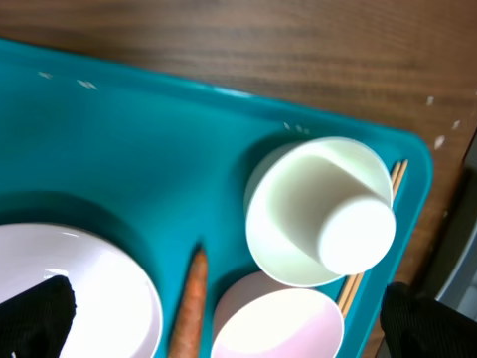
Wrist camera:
<question>How far would my fingertips travel in a straight line to get to the teal tray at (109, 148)? Answer in a sentence.</question>
<answer>Measured at the fingertips, my distance to the teal tray is 17.2 cm.</answer>
